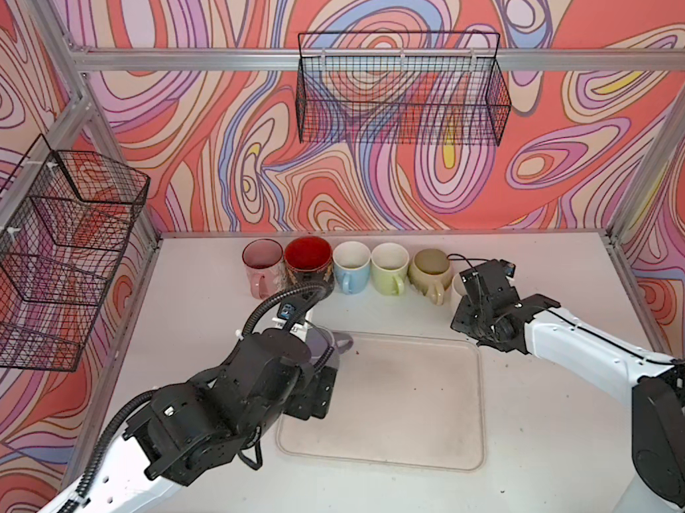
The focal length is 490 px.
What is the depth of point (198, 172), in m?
1.125
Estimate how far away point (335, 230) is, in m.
1.274
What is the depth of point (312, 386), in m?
0.594
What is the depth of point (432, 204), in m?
1.217
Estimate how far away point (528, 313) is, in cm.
65.8
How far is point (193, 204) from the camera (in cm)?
119.5
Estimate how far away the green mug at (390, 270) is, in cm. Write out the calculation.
True span ≈ 11.9 cm
Edges: (390, 243), (390, 297)
Span in the image = 297 - 243 = 54 px
Depth = focal length * true span / span in the image = 490 * 11.9 / 54 = 108.0 cm
